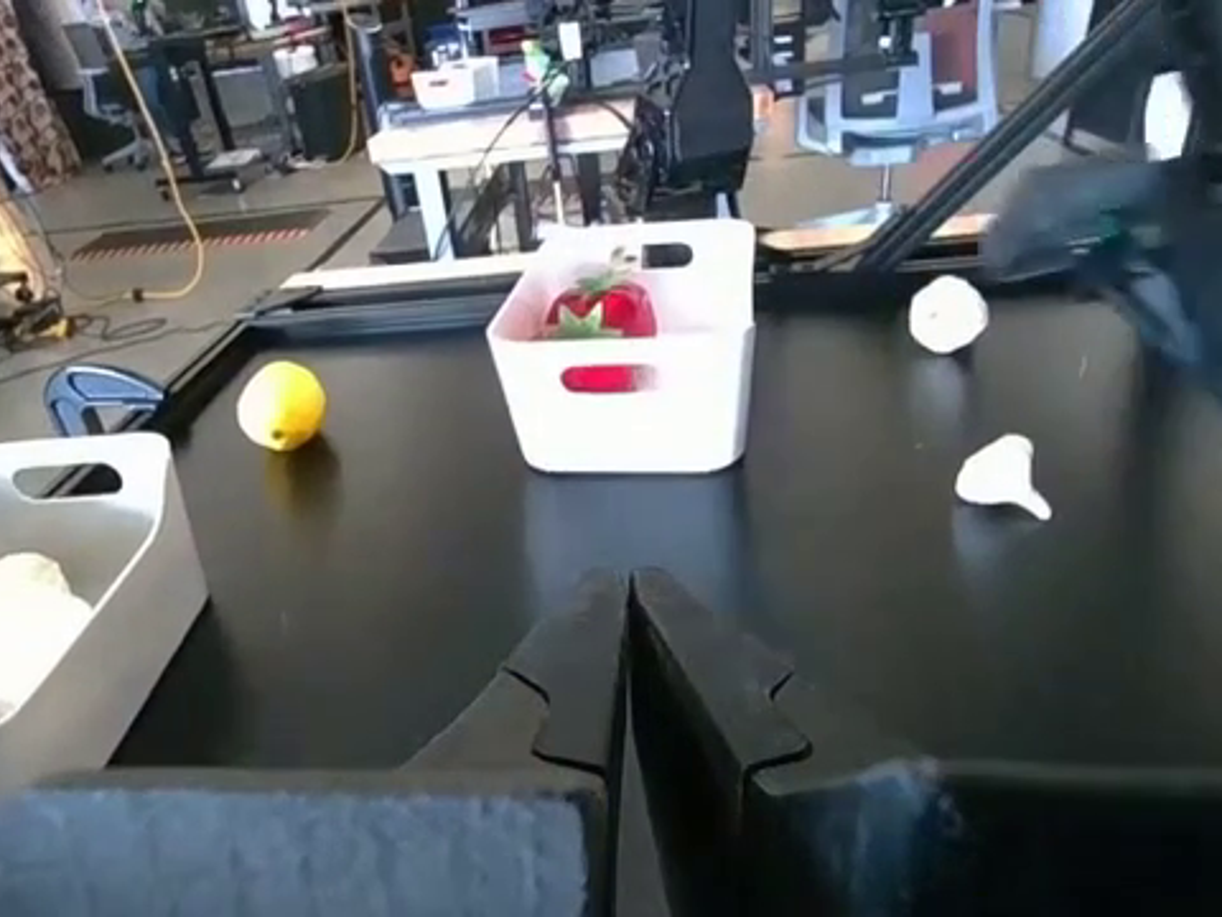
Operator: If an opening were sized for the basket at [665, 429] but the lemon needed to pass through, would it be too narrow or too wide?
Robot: Too wide
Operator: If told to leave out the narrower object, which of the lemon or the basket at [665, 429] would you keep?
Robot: The basket
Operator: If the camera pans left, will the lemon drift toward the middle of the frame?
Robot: Yes
